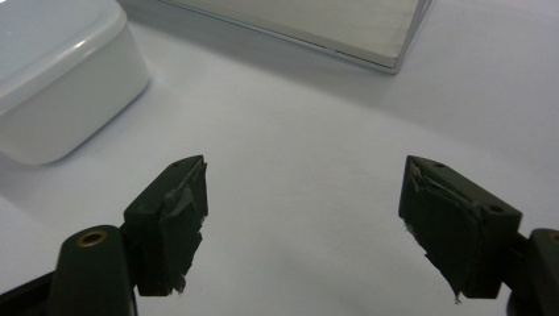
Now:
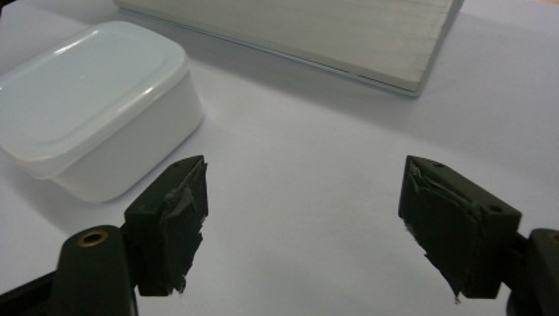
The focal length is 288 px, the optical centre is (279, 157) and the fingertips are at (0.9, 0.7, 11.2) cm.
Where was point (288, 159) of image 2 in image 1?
[254, 133]
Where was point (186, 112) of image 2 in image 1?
[131, 74]
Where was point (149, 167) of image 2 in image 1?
[94, 132]
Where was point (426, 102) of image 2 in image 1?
[405, 79]
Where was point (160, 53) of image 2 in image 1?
[94, 8]
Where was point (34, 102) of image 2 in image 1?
out of view
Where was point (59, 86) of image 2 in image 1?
out of view
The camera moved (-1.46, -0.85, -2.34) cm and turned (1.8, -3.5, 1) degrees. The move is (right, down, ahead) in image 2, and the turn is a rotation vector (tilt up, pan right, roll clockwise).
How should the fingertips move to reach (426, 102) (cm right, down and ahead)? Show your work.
Match in image 1: (405, 79)
Lens distortion: small
Without the rotation = (405, 79) rotated by (-1.8, 3.5, -1) degrees = (424, 84)
Shift in y = 84 - 102 = -18 px
Pixels from centre = 84 - 157 = -73 px
Depth = (focal length * move down - pixels from centre * move ahead) / shift = (288 * (-0.85) - (-73) * (-2.34)) / (-18) = (-244.8 - 170.82) / (-18) = -415.62 / (-18) = 23.1 cm
Right of the camera = (x - centre x) * depth / focal length = (426 - 279) * 23.1 / 288 = 11.8 cm
Down from the camera = (y - centre y) * depth / focal length = (102 - 157) * 23.1 / 288 = -4.4 cm
From the fingertips = (right, down, depth) - fingertips = (11.8, -4.4, 23.1) - (0.9, 0.7, 11.2) = (10.9, -5.1, 11.9) cm
Would the fingertips close on that exact spot? no
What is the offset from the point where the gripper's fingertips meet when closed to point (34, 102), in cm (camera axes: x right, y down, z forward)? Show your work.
Match in image 1: out of view, so can't triangulate
Depth ≈ 18.4 cm
Right of the camera ≈ -15.8 cm
Down from the camera ≈ -3.6 cm
From the fingertips = (right, down, depth) - fingertips = (-15.8, -3.6, 18.4) - (0.9, 0.7, 11.2) = (-16.7, -4.3, 7.2) cm
Would the fingertips close on that exact spot? no
